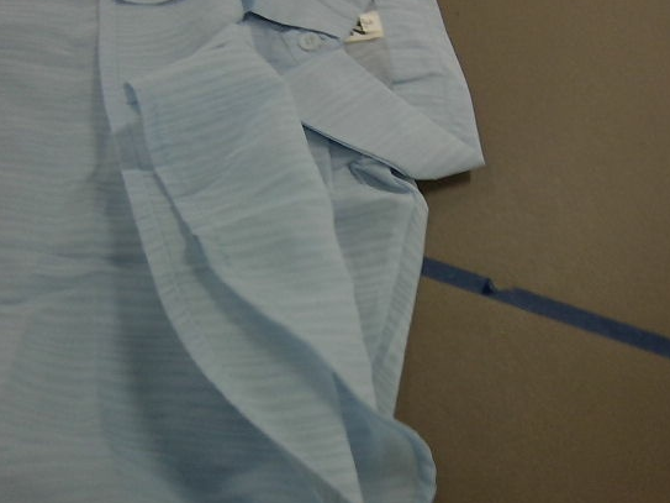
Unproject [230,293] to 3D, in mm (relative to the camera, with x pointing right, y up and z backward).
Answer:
(-38, -15, -205)

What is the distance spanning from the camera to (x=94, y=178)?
0.828 ft

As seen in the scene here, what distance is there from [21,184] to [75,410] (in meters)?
0.11

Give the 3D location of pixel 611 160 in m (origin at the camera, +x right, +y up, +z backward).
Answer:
(0.147, 0.049, -0.303)

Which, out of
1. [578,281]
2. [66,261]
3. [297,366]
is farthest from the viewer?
[578,281]

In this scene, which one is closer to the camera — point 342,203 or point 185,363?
point 185,363

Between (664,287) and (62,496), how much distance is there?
10.30 inches

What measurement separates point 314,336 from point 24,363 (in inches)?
4.27

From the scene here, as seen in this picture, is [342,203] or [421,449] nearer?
[421,449]

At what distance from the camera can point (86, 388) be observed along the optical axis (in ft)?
0.68

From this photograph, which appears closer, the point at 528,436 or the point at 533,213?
the point at 528,436

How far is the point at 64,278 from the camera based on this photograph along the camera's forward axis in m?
0.23

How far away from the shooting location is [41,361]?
0.689ft

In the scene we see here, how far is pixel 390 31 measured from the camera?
1.097 ft

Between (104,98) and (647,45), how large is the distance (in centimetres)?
32.6

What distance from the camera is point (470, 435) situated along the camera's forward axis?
0.22 m

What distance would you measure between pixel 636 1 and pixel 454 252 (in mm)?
257

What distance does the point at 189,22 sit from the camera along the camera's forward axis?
0.32 m

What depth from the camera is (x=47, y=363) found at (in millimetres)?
210

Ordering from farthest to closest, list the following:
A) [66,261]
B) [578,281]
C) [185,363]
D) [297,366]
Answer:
[578,281]
[66,261]
[185,363]
[297,366]

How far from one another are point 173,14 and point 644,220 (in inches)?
10.84

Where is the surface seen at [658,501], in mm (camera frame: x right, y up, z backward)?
(121, -93, -215)

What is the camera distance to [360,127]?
0.29m
